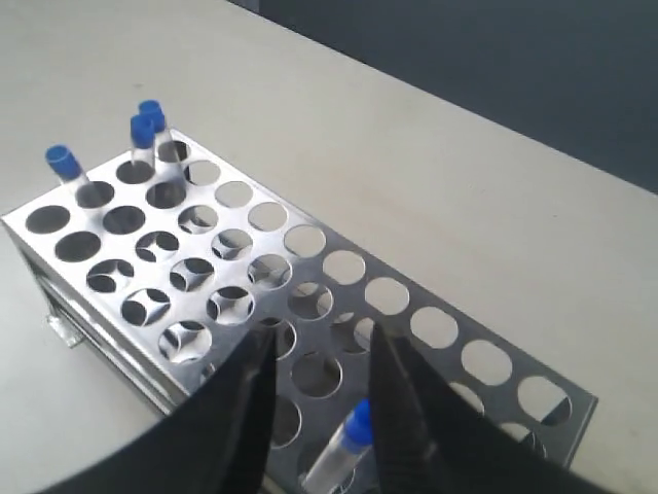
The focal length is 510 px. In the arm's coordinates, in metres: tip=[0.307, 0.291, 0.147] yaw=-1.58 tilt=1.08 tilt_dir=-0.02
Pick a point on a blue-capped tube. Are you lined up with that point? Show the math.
Blue-capped tube: pixel (351, 443)
Going straight down, the gripper lands at: (312, 470)
Gap right in the picture ≈ 0.011 m
Gap up in the picture ≈ 0.001 m
Picture right, in the arm's axes = (cos(yaw), sin(yaw)) = (cos(-1.58), sin(-1.58)) = (-0.009, -1.000)
Picture up, in the arm's axes = (-sin(yaw), cos(yaw)) = (1.000, -0.009)
Move = gap right * picture right + gap up * picture up = 0.011 * (-0.009, -1.000) + 0.001 * (1.000, -0.009) = (0.001, -0.011) m
Goal = tip + move = (0.307, 0.291) + (0.001, -0.011) = (0.308, 0.280) m
Length of the move = sqrt(0.001^2 + (-0.011)^2) = 0.011 m
Lined up (within 0.02 m)? 0.011 < 0.02, so yes
